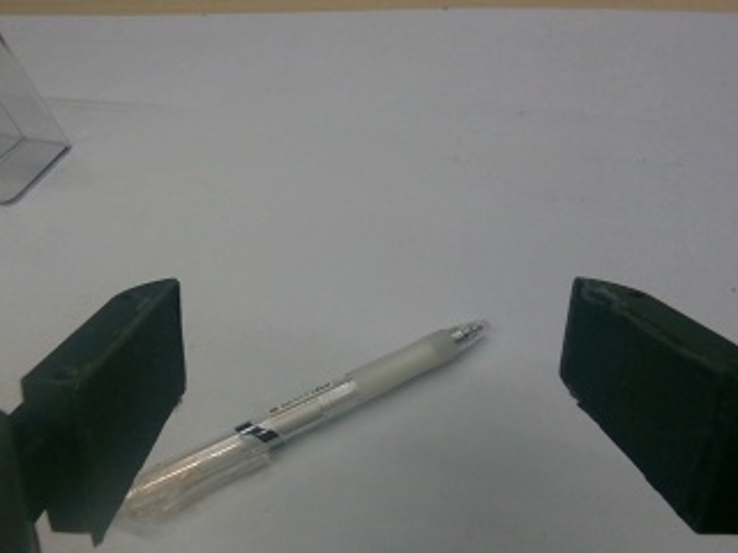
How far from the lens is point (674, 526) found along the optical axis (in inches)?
5.72

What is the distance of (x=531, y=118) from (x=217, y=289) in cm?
18.2

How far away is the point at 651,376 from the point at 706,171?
0.647 ft

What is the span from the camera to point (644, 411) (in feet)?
0.262

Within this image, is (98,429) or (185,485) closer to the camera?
(98,429)

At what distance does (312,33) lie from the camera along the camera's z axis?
1.182 ft

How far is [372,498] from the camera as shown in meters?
0.155

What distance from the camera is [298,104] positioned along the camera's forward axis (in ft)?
0.988

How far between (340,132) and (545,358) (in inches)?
6.52

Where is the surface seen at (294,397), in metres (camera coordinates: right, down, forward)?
(-0.027, 0.043, 0.178)

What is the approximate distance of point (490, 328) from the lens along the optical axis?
0.190 m

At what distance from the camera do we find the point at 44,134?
0.922ft

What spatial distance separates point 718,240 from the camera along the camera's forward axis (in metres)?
0.208

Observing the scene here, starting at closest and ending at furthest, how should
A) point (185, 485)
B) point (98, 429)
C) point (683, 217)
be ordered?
point (98, 429)
point (185, 485)
point (683, 217)

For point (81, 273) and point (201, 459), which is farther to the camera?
point (81, 273)

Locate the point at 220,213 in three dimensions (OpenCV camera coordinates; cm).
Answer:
(-7.5, -3.2, 24.6)

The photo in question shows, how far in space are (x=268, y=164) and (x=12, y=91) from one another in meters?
0.147
